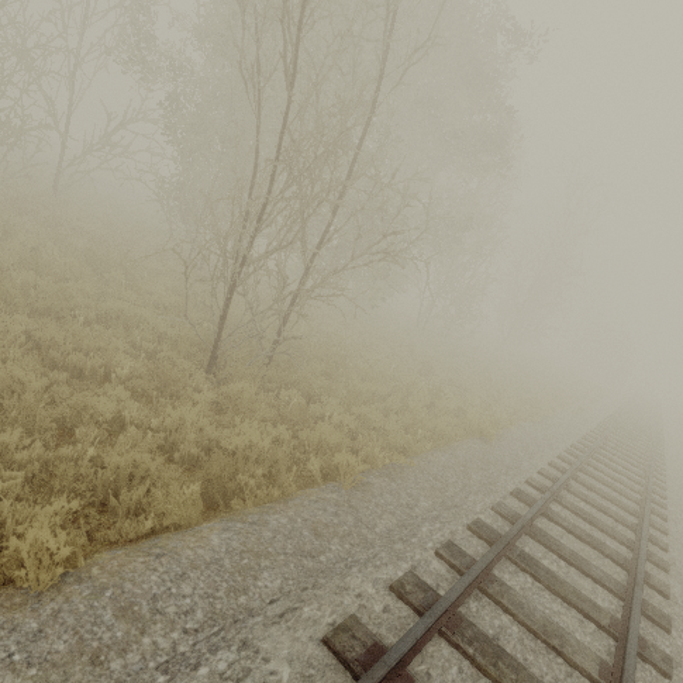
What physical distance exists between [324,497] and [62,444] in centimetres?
316

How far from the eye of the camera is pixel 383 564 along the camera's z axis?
14.6 feet

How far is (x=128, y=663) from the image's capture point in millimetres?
2871

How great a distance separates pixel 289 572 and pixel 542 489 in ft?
18.7

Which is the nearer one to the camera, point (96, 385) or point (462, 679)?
point (462, 679)

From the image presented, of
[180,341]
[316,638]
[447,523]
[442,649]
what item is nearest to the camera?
[316,638]

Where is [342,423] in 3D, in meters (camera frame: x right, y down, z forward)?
(0.05, 1.54, 8.31)

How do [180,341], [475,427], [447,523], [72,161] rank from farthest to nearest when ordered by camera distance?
[72,161] > [475,427] > [180,341] > [447,523]

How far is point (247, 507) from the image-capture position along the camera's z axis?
17.3ft

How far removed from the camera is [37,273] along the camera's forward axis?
9.83 meters

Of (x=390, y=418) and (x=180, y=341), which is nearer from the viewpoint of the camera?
(x=180, y=341)

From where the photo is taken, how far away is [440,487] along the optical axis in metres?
6.89

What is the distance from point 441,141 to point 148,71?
1108 centimetres

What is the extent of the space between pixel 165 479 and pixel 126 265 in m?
8.63

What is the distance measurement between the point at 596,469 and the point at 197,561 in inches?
408

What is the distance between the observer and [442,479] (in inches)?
284

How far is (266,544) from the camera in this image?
4333 mm

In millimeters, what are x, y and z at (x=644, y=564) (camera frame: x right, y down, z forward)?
(4409, 3246, 6130)

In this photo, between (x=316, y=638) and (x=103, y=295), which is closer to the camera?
(x=316, y=638)

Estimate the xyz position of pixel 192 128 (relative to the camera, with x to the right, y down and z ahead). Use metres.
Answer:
(-5.16, -7.39, 16.52)

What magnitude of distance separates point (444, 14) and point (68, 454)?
19.4 meters

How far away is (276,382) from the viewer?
9241 millimetres
